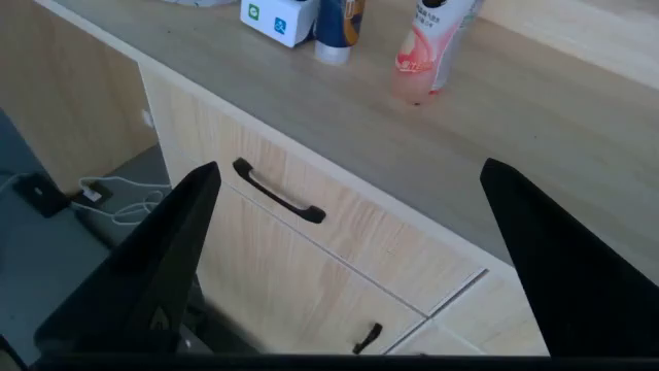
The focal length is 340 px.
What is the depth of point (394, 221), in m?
0.341
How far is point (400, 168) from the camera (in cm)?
34.9
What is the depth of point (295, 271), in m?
0.556
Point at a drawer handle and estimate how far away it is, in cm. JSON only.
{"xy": [312, 214], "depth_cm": 39.4}
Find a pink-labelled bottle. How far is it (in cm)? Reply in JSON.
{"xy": [445, 17], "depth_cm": 32.1}
